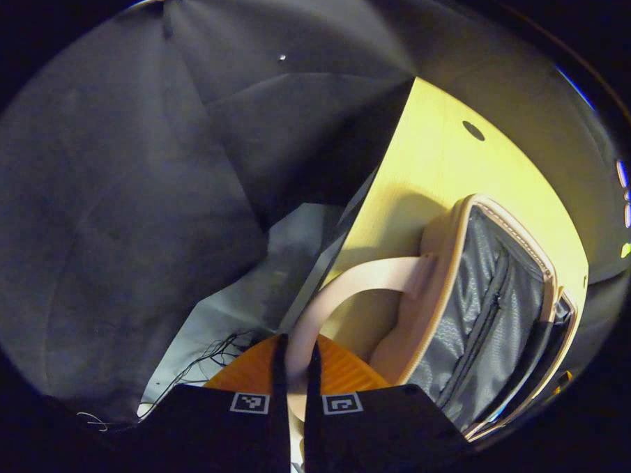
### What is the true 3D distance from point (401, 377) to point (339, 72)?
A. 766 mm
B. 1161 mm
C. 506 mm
C

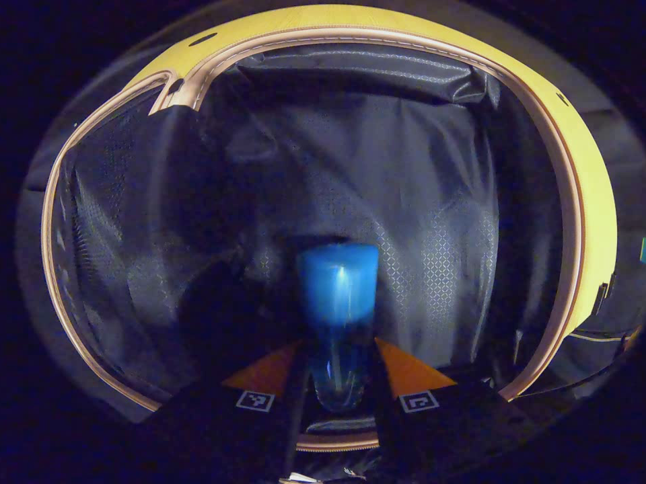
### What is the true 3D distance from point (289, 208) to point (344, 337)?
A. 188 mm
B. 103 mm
B

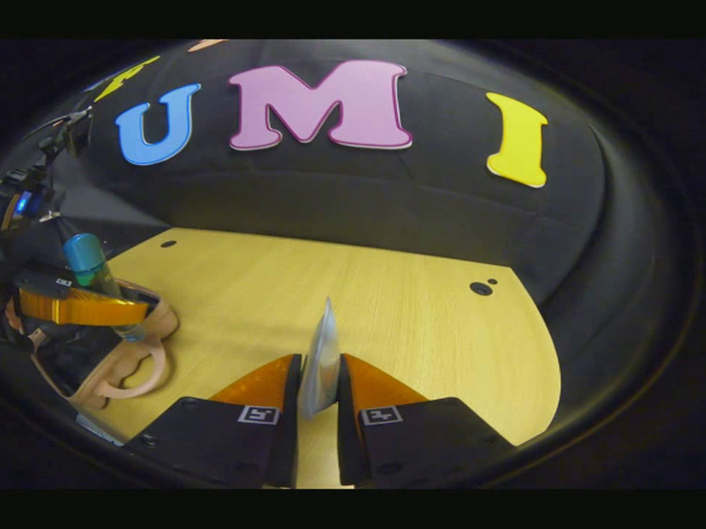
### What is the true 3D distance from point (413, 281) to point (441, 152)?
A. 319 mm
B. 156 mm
A

